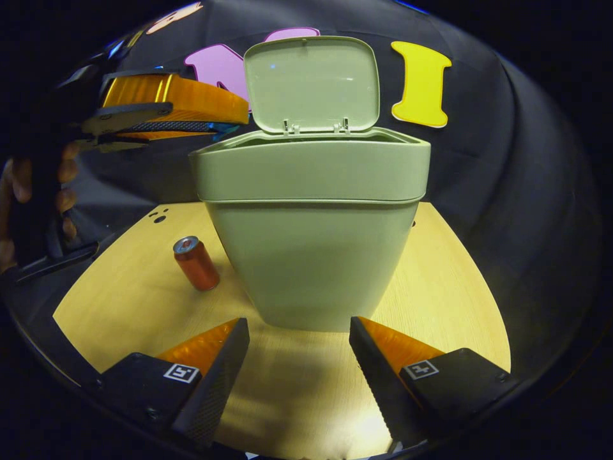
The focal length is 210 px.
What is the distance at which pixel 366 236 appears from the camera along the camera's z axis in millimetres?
155

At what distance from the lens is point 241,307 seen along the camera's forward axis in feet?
1.088

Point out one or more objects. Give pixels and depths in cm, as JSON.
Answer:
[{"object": "worktop", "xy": [448, 287], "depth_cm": 31.5}]

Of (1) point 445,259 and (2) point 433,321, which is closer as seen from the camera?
(2) point 433,321

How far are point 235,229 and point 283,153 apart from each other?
0.289ft

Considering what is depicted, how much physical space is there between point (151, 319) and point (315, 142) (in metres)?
0.449

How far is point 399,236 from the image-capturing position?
15.5 cm

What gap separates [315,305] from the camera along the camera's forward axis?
230 millimetres

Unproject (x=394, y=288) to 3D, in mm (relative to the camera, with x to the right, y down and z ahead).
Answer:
(161, 118, 336)

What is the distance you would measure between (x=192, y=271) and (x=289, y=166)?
314 millimetres

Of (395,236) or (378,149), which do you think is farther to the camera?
(395,236)

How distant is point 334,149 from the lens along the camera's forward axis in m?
0.114

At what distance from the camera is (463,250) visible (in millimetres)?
390

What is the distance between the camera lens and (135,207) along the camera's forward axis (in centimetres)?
67.8

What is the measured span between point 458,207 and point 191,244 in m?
0.734

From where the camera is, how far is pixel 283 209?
5.85 inches

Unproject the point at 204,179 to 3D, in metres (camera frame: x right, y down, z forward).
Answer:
(-0.079, -0.046, 0.142)

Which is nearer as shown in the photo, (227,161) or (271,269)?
(227,161)
